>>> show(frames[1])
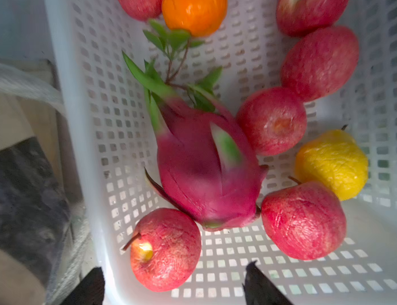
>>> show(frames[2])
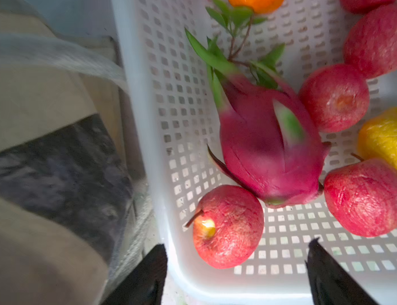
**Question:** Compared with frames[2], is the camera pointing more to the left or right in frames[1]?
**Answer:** right

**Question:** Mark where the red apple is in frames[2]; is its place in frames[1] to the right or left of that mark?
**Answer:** left

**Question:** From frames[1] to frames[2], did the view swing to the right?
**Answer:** no

